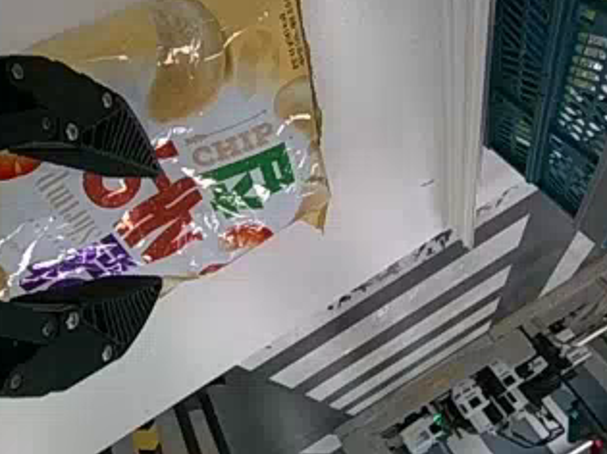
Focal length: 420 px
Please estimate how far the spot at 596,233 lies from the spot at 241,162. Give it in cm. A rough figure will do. 30 centimeters.
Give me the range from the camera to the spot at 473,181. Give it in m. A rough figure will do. 0.42 meters.
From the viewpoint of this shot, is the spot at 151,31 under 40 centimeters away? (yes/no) Yes.
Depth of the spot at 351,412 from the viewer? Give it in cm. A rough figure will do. 569 centimeters.
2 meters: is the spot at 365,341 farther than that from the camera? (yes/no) Yes.
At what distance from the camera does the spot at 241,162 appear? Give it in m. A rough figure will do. 0.23 meters.
